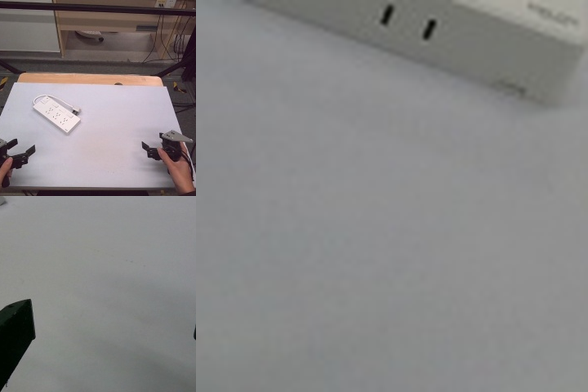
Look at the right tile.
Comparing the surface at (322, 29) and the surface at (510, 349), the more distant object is the surface at (322, 29).
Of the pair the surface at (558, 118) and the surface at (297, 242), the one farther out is the surface at (558, 118).
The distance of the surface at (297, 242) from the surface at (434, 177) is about 0.05 m.
